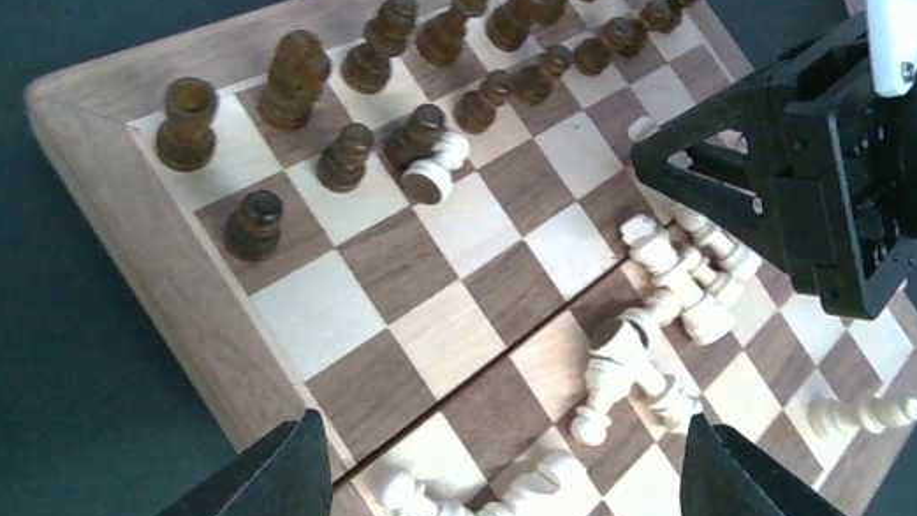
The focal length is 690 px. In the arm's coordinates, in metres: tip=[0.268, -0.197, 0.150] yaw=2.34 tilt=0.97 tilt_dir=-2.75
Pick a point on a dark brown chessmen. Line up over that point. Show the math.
Dark brown chessmen: pixel (300, 78)
Going straight down, the gripper lands at: (313, 494)
Offset right in the picture ≈ -0.025 m
Offset up in the picture ≈ 0.111 m
Picture right, in the arm's axes = (cos(yaw), sin(yaw)) = (cos(2.34), sin(2.34)) = (-0.696, 0.718)
Picture up, in the arm's axes = (-sin(yaw), cos(yaw)) = (-0.718, -0.696)
Move = offset right · picture right + offset up · picture up = -0.025 · (-0.696, 0.718) + 0.111 · (-0.718, -0.696) = (-0.062, -0.095) m
Goal = tip + move = (0.268, -0.197) + (-0.062, -0.095) = (0.206, -0.292) m
Length of the move = √((-0.062)² + (-0.095)²) = 0.113 m
Lined up to begin with (within 0.02 m)? 0.113 ≥ 0.02, so no
